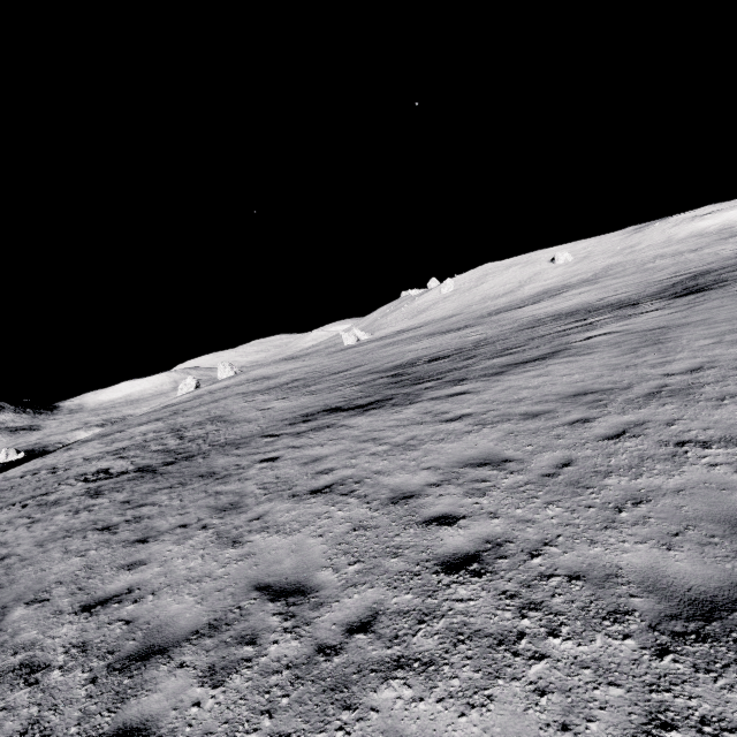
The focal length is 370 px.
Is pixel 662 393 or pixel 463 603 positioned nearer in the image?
pixel 463 603

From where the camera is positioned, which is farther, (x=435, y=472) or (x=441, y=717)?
(x=435, y=472)

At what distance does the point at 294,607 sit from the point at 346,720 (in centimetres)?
168

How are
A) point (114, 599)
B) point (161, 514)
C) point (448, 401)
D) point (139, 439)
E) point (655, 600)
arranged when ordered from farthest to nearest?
1. point (139, 439)
2. point (448, 401)
3. point (161, 514)
4. point (114, 599)
5. point (655, 600)

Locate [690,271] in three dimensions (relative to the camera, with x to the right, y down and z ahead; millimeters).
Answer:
(27923, -8442, 31969)

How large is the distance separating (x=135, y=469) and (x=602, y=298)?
34426 millimetres

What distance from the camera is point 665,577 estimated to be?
11.5ft

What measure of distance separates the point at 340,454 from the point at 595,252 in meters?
78.3

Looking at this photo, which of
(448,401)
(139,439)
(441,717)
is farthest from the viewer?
(139,439)

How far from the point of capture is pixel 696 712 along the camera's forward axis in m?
2.45

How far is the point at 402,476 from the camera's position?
24.5 ft

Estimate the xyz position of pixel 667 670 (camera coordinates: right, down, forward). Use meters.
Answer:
(2.21, 2.24, 2.73)

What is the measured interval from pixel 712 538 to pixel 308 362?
56.1 meters

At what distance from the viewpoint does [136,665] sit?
14.1ft

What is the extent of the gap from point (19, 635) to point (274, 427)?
10929 millimetres

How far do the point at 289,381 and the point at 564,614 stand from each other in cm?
3647

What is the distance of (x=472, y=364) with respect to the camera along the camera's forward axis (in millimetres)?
17922

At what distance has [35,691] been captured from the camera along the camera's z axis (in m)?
4.33

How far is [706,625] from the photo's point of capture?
117 inches

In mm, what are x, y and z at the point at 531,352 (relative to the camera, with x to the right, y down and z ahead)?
(7303, -697, 16516)

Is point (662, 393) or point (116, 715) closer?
point (116, 715)

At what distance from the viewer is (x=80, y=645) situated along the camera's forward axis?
495 centimetres

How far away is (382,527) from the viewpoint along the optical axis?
5.76m
